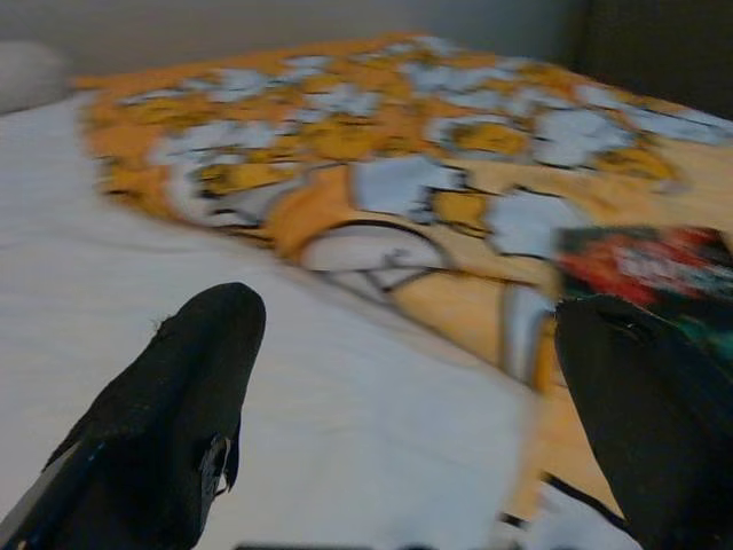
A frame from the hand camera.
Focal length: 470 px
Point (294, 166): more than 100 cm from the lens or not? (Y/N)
N.
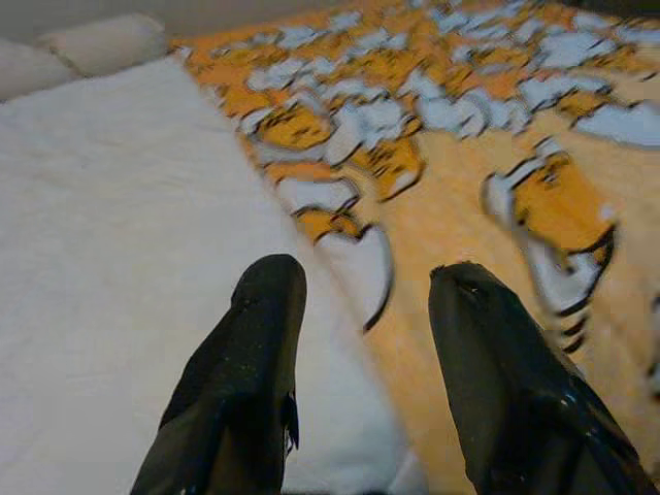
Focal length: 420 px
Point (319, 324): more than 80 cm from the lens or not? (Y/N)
N.
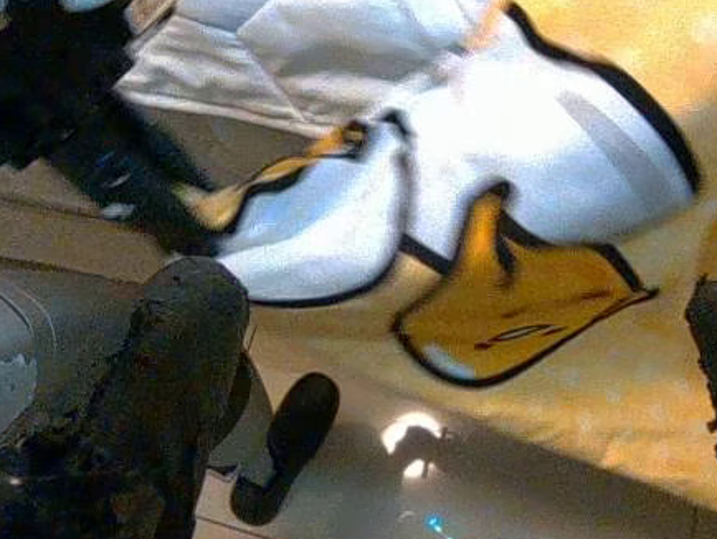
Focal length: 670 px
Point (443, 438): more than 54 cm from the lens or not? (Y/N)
Y.
